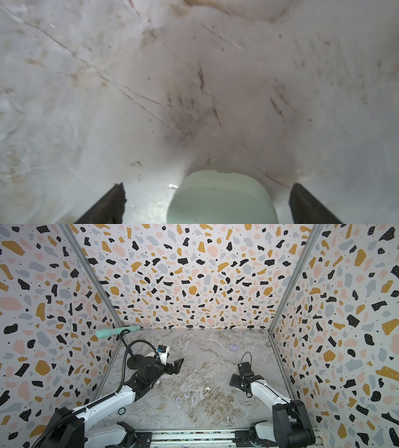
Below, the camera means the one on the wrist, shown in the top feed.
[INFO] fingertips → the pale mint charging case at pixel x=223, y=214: 13 millimeters
